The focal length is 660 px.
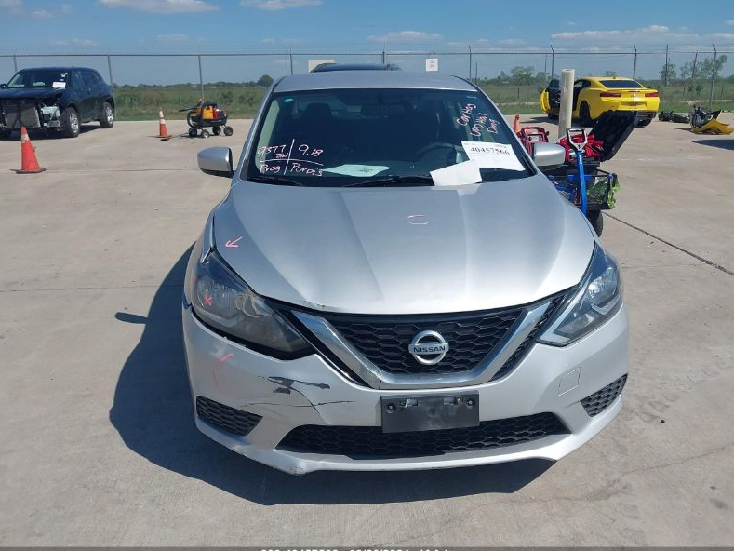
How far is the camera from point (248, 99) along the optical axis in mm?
38673

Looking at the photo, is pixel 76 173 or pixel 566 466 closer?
pixel 566 466

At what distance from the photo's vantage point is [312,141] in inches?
149

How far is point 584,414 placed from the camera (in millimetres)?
2623

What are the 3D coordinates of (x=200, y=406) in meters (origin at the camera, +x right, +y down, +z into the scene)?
(-0.68, 0.54, 2.70)

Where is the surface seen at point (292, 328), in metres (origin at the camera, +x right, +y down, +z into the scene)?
(-0.27, 0.19, 2.41)

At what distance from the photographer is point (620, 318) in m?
2.72

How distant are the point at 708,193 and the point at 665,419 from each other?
256 inches

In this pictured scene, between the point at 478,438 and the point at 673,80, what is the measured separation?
129 ft

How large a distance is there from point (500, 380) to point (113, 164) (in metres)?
11.1

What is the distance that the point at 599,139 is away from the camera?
686 cm

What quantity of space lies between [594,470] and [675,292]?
261 cm

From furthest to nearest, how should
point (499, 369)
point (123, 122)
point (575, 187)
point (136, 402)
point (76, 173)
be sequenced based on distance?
1. point (123, 122)
2. point (76, 173)
3. point (575, 187)
4. point (136, 402)
5. point (499, 369)

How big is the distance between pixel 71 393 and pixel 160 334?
83cm

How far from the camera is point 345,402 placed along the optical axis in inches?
92.4

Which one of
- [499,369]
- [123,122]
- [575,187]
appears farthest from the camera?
[123,122]

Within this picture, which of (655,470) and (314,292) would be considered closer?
(314,292)

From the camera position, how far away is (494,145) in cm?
384

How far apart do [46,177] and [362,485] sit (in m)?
9.56

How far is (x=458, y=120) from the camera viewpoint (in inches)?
160

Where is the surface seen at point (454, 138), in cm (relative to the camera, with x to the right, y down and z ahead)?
(52, -82, 393)

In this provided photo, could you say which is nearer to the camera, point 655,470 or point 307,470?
point 307,470

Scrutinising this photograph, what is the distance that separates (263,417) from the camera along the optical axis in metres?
2.48
